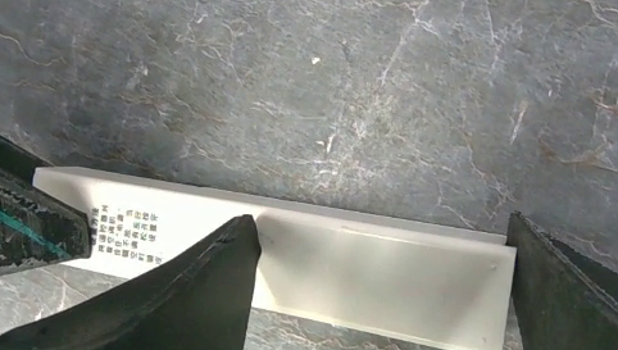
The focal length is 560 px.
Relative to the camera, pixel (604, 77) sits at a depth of 5.6 inches.
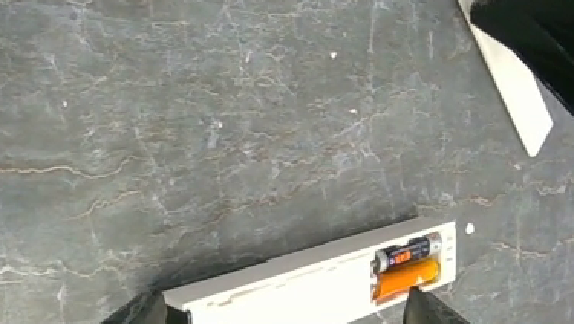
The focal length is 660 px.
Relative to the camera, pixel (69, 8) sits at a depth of 8.0 inches.
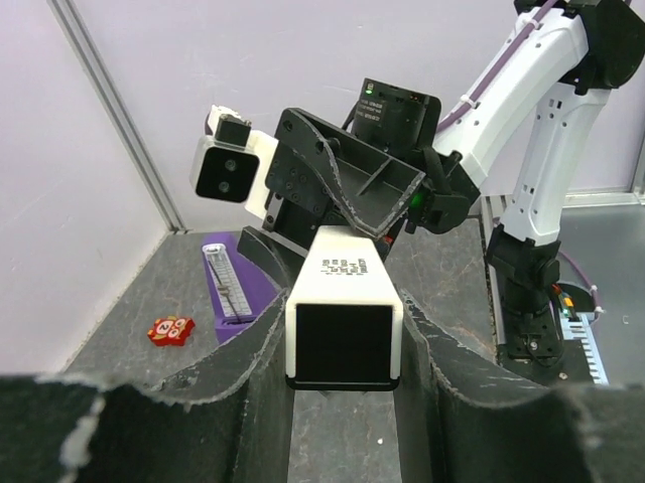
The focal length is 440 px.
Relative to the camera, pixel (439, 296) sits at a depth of 28.0 inches.
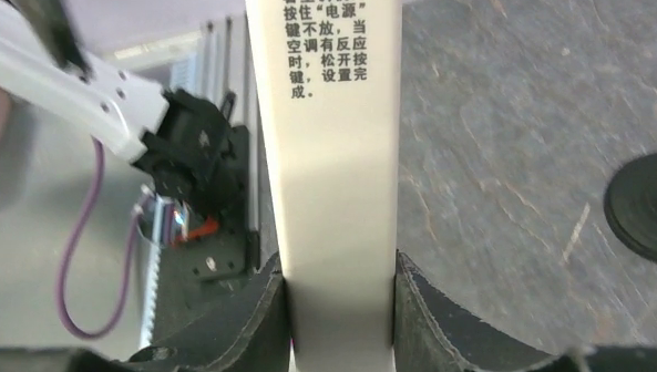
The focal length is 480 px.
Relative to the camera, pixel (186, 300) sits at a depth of 19.7 inches.
